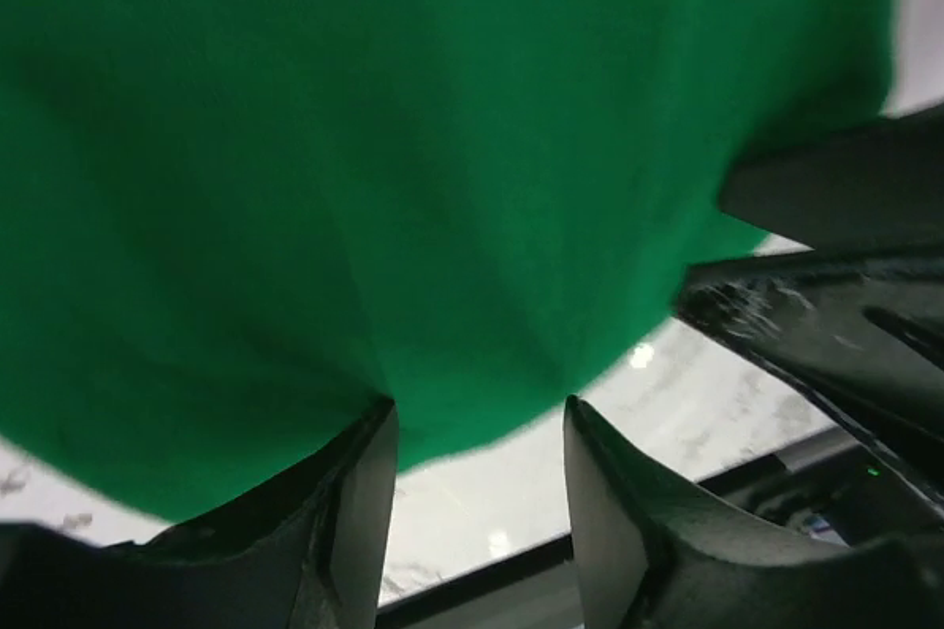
(1) The green t-shirt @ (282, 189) — left of the gripper or not?
A. Yes
B. No
Solution: A
(2) Project the fingertip-to-green t-shirt vector onto the approach axis: how long is it in centimetres?
Solution: 1.7cm.
